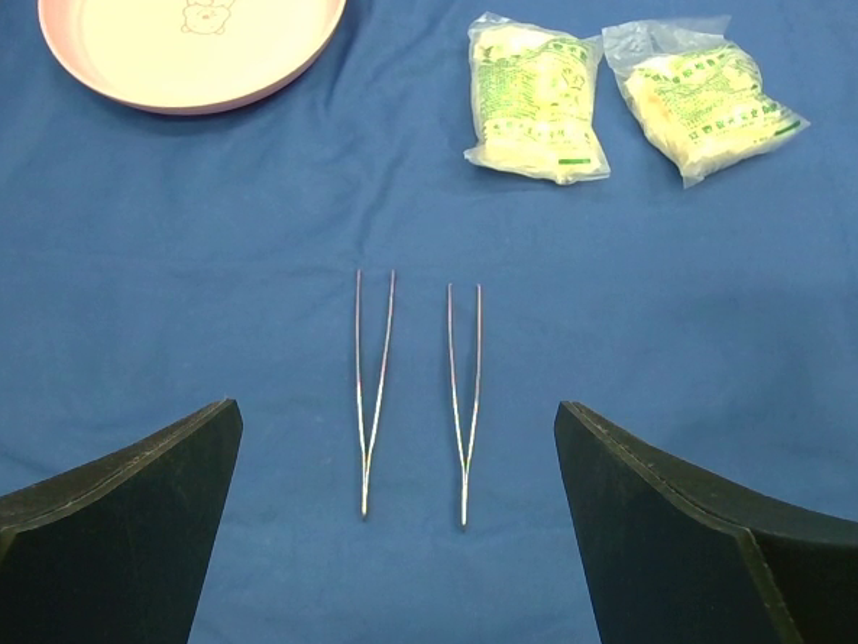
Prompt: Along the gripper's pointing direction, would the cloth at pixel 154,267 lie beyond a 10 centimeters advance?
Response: Yep.

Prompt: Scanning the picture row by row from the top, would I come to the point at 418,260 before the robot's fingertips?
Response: Yep.

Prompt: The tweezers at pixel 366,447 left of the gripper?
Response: Yep.

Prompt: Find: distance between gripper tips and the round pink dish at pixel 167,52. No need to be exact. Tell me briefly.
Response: About 36 centimeters straight-line.

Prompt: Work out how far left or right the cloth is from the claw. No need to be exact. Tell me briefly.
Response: Best guess: 15 centimeters left.

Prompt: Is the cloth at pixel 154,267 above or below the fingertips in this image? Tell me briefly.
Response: In the image, the cloth at pixel 154,267 is above the fingertips.

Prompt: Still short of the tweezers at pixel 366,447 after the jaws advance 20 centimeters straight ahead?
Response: Nope.

